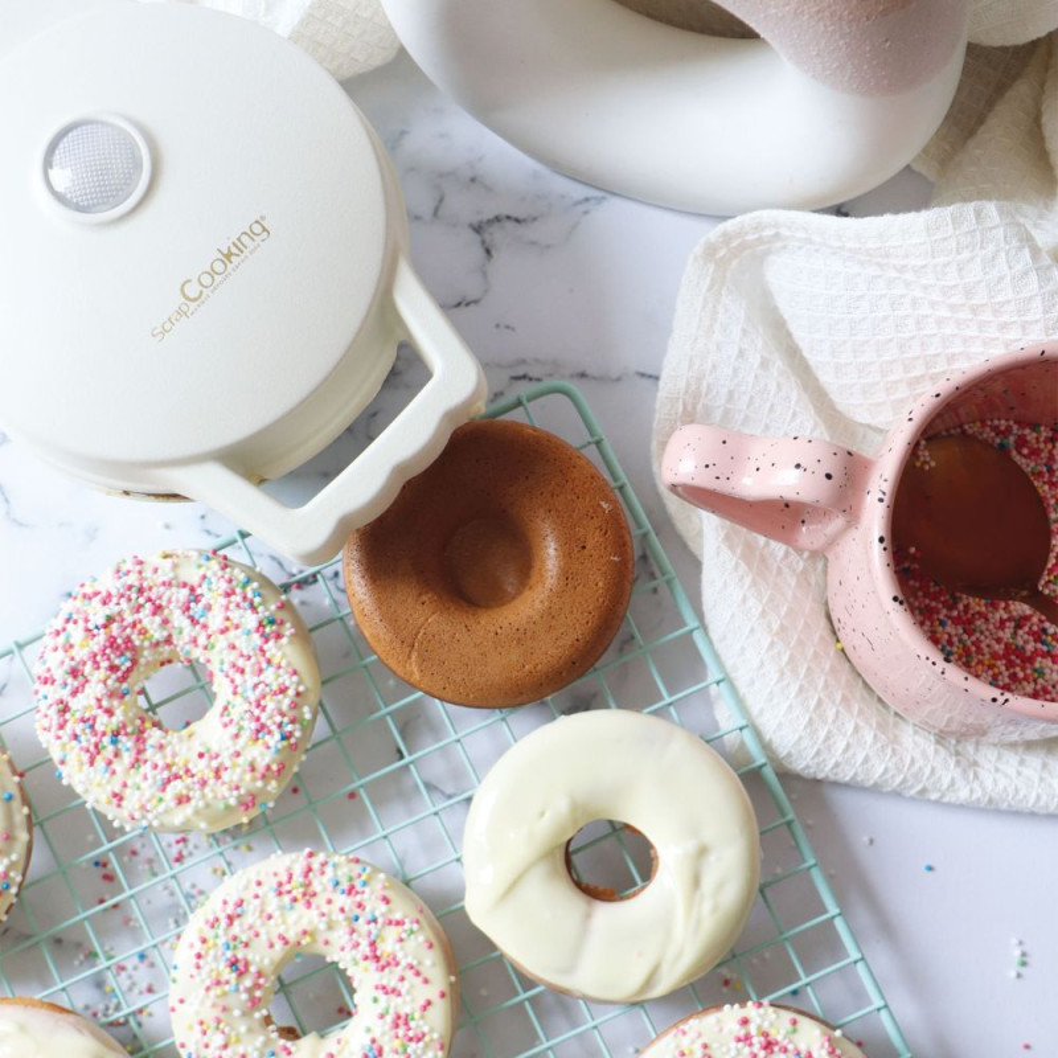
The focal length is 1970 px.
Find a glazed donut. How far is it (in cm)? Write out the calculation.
Position in the image: (632, 796)
Edges: (466, 825), (754, 886)
Size in the image = sqrt((754 - 466)^2 + (886 - 825)^2) = 294 px
Real size: about 8.8 cm
Distance from the camera = focal length * real size / size in the image = 1970 * 8.8 / 294 = 59.0 cm
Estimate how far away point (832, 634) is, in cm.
62.4
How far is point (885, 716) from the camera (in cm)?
61.9
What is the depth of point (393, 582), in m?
0.608
